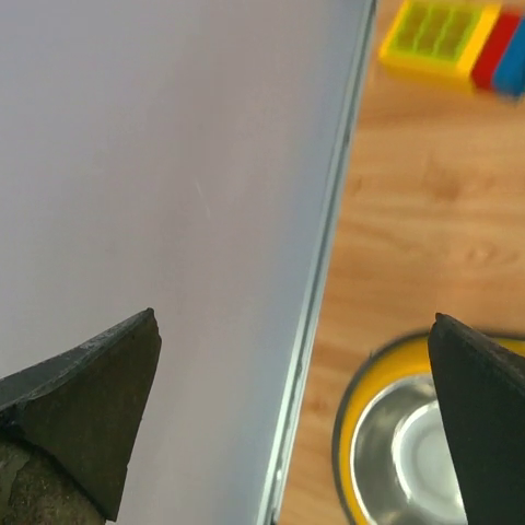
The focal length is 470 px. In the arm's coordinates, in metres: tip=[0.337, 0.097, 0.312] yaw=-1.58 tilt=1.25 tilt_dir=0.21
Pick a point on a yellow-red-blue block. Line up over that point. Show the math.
Yellow-red-blue block: at (470, 46)
Where the gripper would land: (483, 377)
Error right in the image ~ 0.026 m (as if seen from straight overhead; perspective puts the point's pixel left of the landing spot)
Error up in the image ~ 0.278 m
Image right, in the arm's axes = (cos(yaw), sin(yaw)) = (cos(-1.58), sin(-1.58)) = (-0.009, -1.000)
Image up, in the arm's axes = (-sin(yaw), cos(yaw)) = (1.000, -0.009)
Move = error right * image right + error up * image up = 0.026 * (-0.009, -1.000) + 0.278 * (1.000, -0.009) = (0.278, -0.029) m
New position = tip + move = (0.337, 0.097) + (0.278, -0.029) = (0.615, 0.068) m
Distance to move = sqrt(0.278**2 + (-0.029)**2) = 0.280 m
Lined up already (within 0.02 m)? 0.280 >= 0.02, so no
